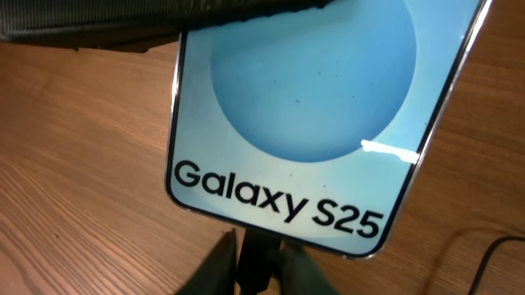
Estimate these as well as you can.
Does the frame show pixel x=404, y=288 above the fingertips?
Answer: no
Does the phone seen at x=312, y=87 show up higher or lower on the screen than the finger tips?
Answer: higher
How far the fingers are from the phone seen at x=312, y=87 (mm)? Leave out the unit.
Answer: 58
